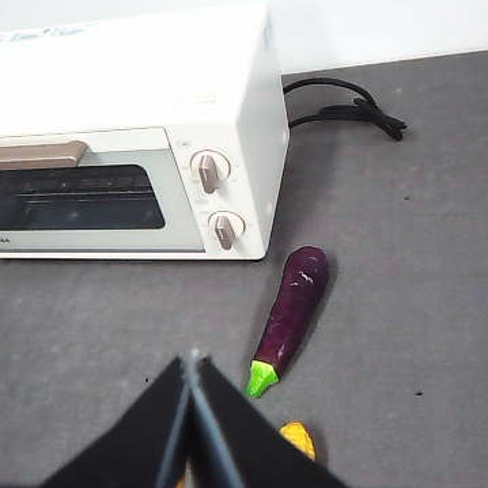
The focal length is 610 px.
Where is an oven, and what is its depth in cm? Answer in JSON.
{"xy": [105, 137], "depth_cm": 55.2}
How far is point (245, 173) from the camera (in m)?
0.551
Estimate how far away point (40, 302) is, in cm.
69.7
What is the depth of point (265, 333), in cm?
56.4
